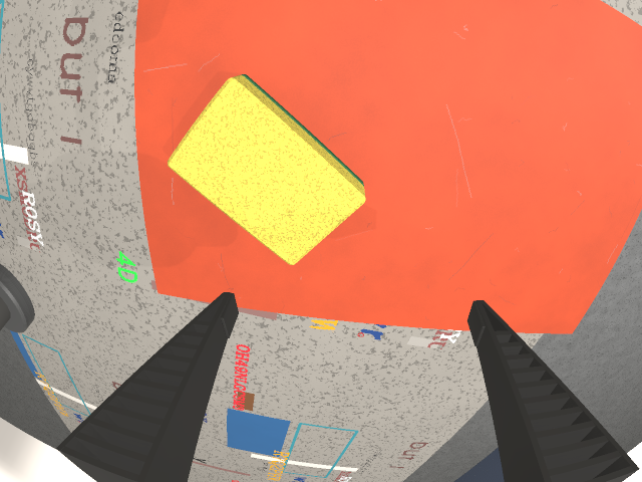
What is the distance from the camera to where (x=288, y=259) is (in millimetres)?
207

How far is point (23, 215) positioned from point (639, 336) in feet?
8.412

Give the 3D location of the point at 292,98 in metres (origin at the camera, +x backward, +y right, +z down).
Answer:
(-0.182, -0.017, -0.078)

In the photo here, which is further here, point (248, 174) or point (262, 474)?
point (262, 474)

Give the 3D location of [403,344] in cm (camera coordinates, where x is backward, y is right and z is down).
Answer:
(-27.8, 6.8, 8.7)

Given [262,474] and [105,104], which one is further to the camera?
[262,474]

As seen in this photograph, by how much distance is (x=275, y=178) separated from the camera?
181 millimetres

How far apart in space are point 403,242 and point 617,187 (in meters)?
0.171

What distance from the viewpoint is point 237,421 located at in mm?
363

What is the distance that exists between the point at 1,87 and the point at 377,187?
11.89 inches

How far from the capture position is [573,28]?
14.1 cm

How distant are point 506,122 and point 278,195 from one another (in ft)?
0.456

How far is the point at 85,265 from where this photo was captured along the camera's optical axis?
25.7cm

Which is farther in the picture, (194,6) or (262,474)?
(262,474)

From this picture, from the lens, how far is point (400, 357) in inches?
11.29

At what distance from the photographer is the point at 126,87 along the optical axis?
18.1cm

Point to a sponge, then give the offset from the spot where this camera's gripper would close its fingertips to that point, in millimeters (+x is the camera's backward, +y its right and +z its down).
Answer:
(266,170), offset (-25, -43, -67)

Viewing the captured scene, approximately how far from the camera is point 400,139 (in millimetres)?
190
